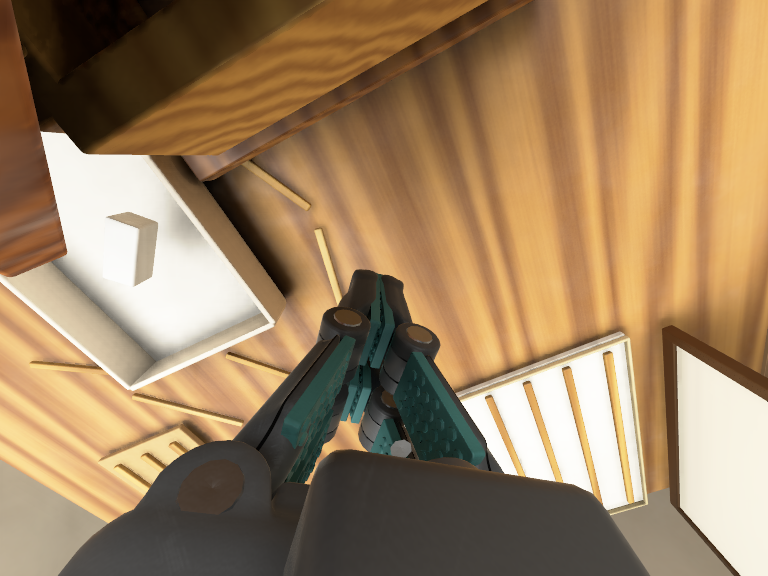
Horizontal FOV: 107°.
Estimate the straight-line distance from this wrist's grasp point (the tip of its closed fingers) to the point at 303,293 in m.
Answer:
0.191

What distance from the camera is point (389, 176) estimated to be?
26.2 cm

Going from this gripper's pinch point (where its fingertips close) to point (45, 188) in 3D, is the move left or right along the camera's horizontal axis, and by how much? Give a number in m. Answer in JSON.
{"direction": "left", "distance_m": 0.056}

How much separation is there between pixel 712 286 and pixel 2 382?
84.4 centimetres

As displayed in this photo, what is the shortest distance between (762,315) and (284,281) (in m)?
0.576

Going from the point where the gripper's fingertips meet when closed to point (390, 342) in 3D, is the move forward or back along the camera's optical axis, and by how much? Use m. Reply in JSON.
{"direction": "back", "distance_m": 0.026}

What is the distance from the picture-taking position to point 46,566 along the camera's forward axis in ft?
4.329

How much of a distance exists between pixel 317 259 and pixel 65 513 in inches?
89.02

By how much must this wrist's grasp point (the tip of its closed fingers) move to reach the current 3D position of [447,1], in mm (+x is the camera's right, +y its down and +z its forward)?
(42, -171, 14)

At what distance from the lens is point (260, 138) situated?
21.7cm

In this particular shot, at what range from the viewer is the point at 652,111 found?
25.0 cm

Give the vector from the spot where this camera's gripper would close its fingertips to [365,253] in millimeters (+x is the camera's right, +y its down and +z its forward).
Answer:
(-10, -57, 158)

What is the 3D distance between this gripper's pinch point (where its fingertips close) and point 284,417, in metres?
0.078

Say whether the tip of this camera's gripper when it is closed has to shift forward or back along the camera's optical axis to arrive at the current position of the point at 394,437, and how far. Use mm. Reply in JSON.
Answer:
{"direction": "back", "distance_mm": 41}

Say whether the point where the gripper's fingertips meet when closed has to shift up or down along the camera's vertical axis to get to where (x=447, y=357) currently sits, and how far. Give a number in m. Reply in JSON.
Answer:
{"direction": "down", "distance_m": 0.065}

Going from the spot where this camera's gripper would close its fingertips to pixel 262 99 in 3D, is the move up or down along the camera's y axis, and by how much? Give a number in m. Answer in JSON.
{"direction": "up", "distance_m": 0.120}

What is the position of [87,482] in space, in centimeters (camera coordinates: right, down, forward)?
(-44.0, 28.8, 42.0)

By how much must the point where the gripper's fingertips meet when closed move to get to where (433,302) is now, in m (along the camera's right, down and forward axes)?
(0.065, -0.005, 0.186)

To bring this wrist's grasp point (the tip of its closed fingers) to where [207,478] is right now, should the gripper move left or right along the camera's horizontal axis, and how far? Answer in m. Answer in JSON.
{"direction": "left", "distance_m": 0.017}

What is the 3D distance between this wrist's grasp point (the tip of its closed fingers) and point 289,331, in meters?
0.219
